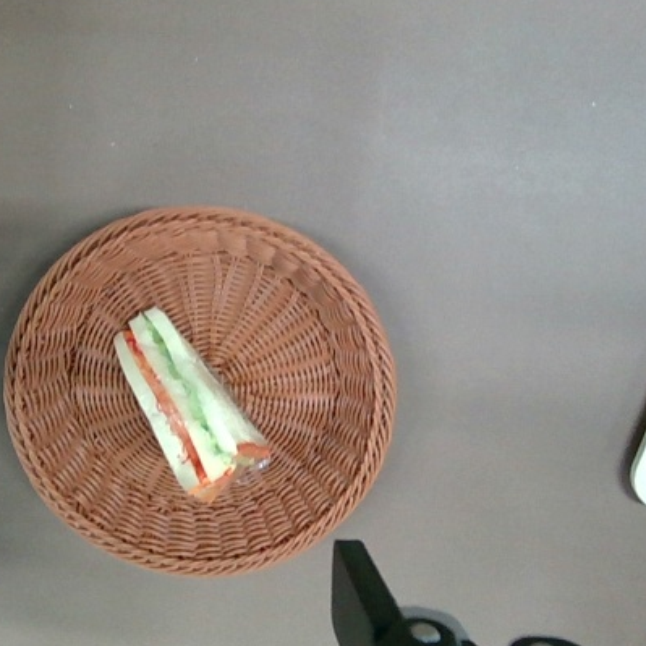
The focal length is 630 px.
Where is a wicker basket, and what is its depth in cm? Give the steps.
Location: (271, 310)
Endpoints: (5, 391), (394, 391)
Size in pixels = 394 - 5 = 389 px
True size ≈ 29.2 cm
Depth = focal length × true size / size in pixels = 630 × 29.2 / 389 = 47.3 cm
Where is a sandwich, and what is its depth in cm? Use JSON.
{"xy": [209, 442], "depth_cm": 40.9}
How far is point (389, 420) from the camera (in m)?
0.476
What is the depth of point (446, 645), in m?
0.102
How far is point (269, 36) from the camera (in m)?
0.475
